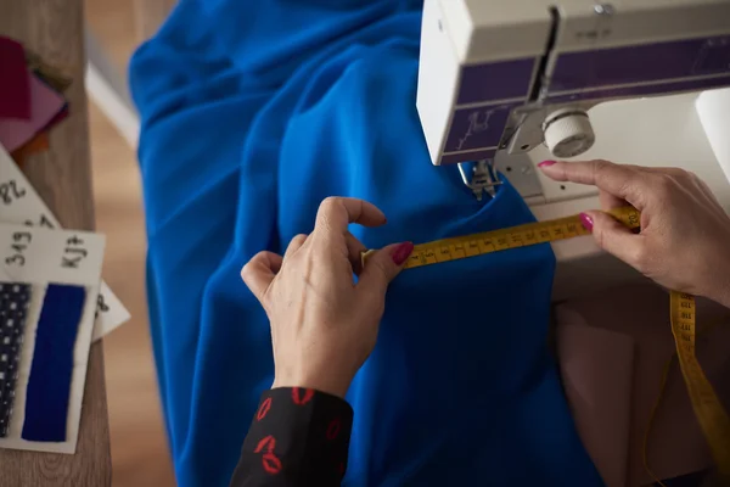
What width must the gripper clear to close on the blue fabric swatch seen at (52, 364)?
27 mm.
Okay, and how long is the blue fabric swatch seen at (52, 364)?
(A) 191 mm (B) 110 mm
B
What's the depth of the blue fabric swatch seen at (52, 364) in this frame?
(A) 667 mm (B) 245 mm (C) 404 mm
A
